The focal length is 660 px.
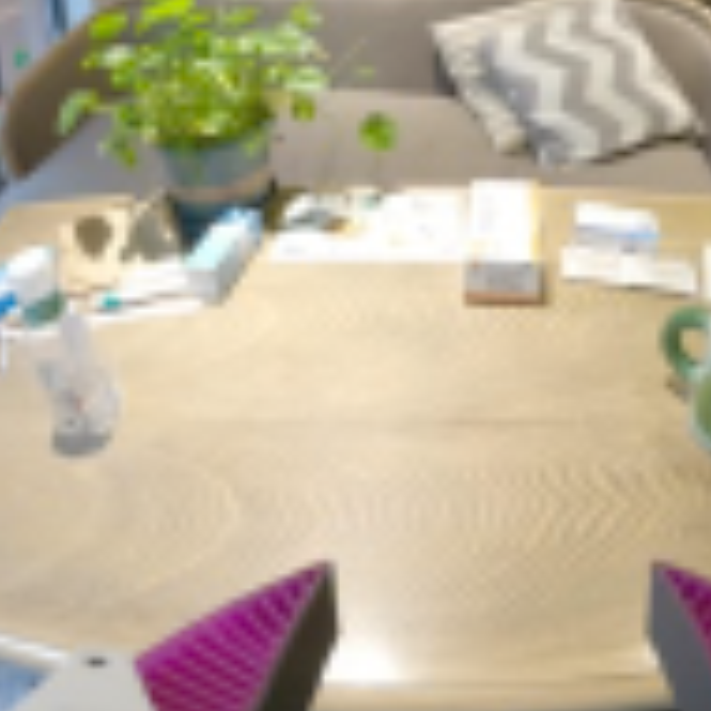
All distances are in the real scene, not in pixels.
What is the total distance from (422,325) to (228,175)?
28.2 centimetres

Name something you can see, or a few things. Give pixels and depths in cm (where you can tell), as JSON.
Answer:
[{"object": "book", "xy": [594, 243], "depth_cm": 67.3}, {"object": "potted green plant", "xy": [183, 93], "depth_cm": 63.3}, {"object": "small clear water bottle", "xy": [78, 370]}, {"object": "pale wooden table", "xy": [407, 467], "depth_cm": 48.6}]

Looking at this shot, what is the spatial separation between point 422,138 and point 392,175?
0.522ft

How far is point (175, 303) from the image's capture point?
662 mm

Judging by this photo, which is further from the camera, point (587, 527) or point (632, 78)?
point (632, 78)

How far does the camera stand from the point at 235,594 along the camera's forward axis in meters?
0.417

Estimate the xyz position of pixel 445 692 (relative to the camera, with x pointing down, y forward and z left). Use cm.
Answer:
(20.3, 35.5, -4.5)

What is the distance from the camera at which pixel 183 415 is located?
1.788 ft

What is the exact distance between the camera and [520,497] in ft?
1.490

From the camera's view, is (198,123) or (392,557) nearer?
(392,557)

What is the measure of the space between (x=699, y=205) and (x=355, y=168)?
723 millimetres

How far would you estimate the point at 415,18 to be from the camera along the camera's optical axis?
4.810 ft

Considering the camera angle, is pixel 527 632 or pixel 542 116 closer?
pixel 527 632

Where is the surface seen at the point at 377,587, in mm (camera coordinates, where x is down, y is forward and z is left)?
(152, 414, -10)

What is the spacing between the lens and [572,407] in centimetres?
51.1

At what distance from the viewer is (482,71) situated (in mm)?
1373

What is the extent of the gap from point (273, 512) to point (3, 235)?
63.9 centimetres

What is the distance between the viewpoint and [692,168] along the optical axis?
1.224 metres
